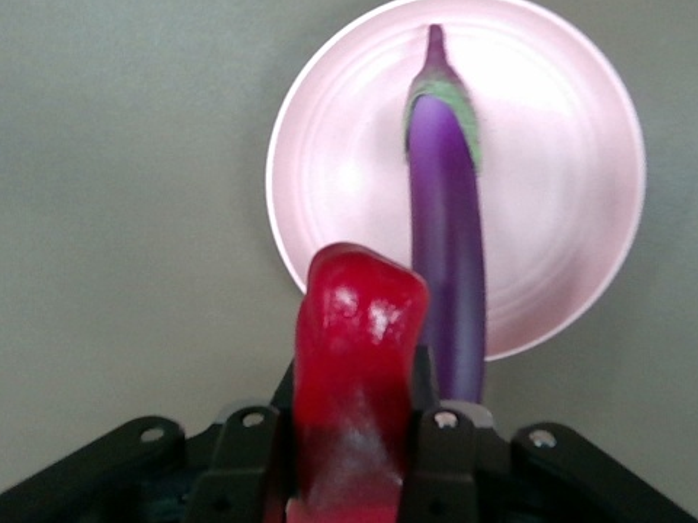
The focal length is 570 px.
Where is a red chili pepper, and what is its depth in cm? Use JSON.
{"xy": [362, 310], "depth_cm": 11.0}
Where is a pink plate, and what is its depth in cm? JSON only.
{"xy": [563, 161], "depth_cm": 31.6}
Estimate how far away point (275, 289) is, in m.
0.324
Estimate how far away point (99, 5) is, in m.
0.296
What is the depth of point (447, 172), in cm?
27.2
